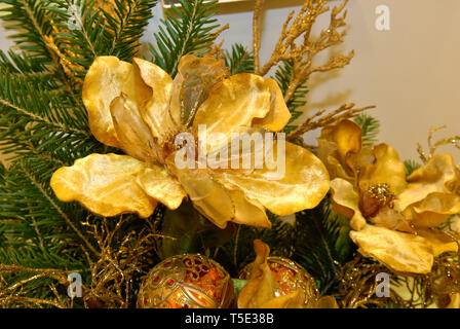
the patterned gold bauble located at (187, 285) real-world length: 7.5 cm.
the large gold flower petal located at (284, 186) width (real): 6.4 cm.
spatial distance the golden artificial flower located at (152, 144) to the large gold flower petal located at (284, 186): 12.0 cm.
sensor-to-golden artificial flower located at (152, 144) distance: 52.5 cm.
